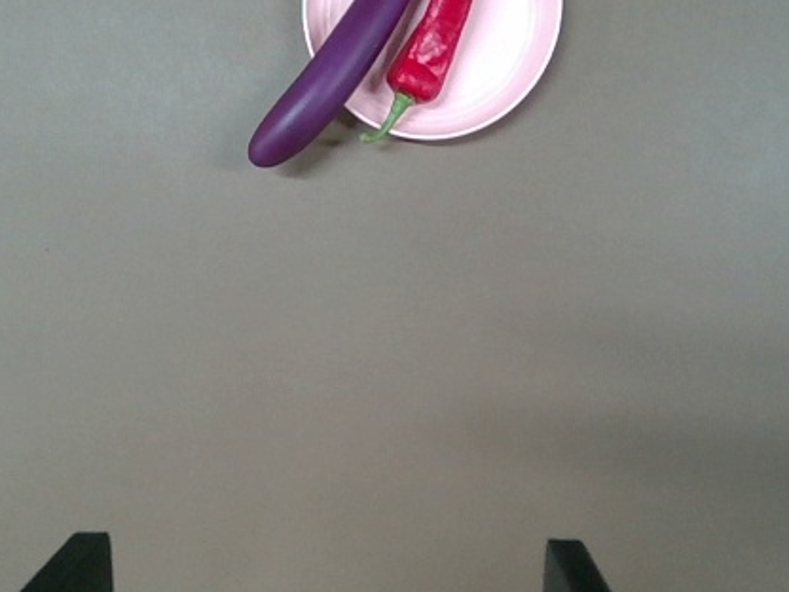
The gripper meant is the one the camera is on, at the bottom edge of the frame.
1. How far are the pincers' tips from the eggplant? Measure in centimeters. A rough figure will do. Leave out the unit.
44
